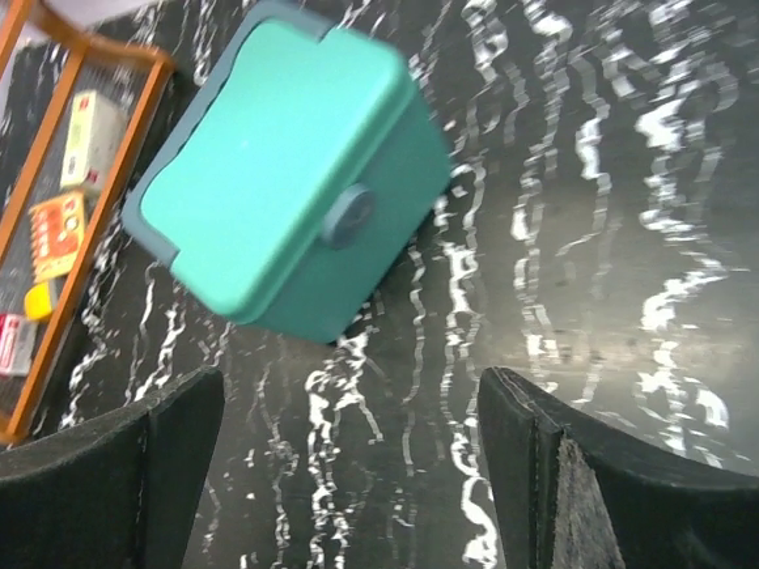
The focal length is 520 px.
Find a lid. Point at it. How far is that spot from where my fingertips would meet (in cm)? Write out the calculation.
Where the fingertips would meet: at (349, 376), depth ≈ 14.9 cm
Lid: at (305, 107), depth ≈ 34.1 cm
Ahead = object depth - fingertip depth = 34.1 - 14.9 = 19.2 cm
Right of the fingertips ≈ -4.0 cm
Down from the fingertips ≈ -15.7 cm
Total distance = sqrt(ahead^2 + right^2 + down^2) = sqrt(19.2^2 + (-4.0)^2 + (-15.7)^2) = 25.1 cm
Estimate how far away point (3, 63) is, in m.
0.504
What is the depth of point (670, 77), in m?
0.403
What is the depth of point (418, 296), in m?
0.451
